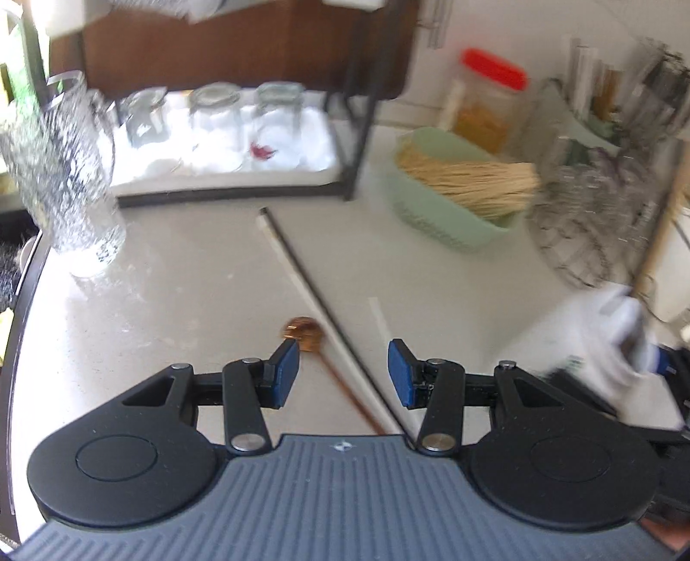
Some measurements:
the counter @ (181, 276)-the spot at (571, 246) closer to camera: the counter @ (181, 276)
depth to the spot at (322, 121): 0.371 metres
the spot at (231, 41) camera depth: 0.243 metres
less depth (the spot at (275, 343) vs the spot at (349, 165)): the spot at (275, 343)
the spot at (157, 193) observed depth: 0.269 metres
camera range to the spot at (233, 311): 0.234 metres
